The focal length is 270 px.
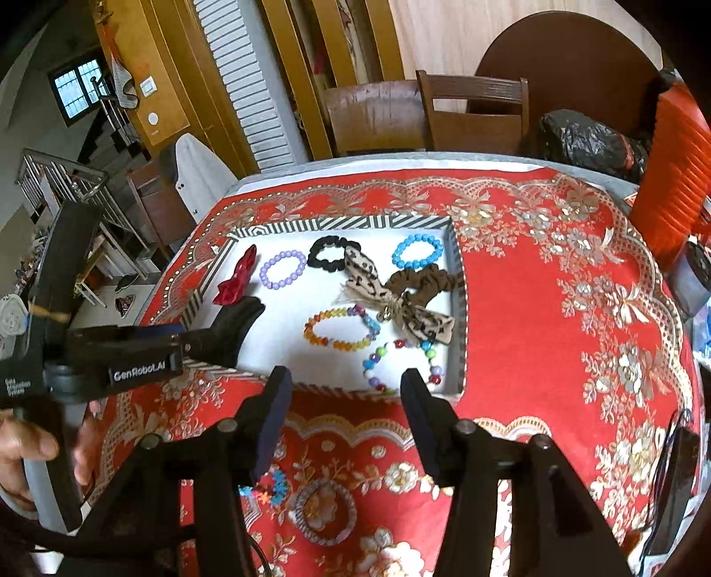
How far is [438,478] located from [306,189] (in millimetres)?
532

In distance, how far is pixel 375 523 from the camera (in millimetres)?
166

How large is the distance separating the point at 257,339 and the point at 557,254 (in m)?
0.408

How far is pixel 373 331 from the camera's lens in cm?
27.0

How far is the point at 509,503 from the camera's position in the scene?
0.480 ft

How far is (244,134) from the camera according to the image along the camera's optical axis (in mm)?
964

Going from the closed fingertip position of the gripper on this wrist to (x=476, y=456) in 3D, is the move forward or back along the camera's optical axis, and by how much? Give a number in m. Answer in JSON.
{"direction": "back", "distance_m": 0.068}

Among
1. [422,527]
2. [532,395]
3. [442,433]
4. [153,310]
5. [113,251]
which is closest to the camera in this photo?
[442,433]

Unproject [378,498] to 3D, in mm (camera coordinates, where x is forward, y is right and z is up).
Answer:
(180, 29, -160)

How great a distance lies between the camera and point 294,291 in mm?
336

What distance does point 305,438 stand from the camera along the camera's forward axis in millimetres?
225

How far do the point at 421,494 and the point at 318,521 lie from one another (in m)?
0.090

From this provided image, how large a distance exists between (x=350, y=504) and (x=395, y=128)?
1032 millimetres

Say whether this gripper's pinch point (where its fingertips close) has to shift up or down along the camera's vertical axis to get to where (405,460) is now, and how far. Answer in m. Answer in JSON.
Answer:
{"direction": "down", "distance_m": 0.095}

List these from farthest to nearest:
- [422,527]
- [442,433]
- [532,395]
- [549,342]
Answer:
[549,342], [532,395], [422,527], [442,433]

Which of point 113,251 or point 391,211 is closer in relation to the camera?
point 391,211

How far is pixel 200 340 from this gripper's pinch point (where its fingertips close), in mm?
122

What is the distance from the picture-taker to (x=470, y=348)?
24.4 centimetres

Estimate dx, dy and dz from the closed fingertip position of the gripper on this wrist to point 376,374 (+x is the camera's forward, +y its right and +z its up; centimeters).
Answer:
(11.7, 2.9, -3.0)

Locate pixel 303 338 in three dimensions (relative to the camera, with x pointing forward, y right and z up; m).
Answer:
(0.291, -0.043, -0.038)

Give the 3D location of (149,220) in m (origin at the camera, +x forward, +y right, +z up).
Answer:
(0.948, -0.865, 0.369)

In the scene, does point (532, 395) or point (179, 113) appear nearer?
point (532, 395)

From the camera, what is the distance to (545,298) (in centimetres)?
25.2

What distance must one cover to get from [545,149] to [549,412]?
0.788 metres

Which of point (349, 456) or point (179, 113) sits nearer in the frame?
point (349, 456)

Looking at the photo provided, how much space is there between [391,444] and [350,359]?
0.093 metres

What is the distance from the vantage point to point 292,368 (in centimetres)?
27.1
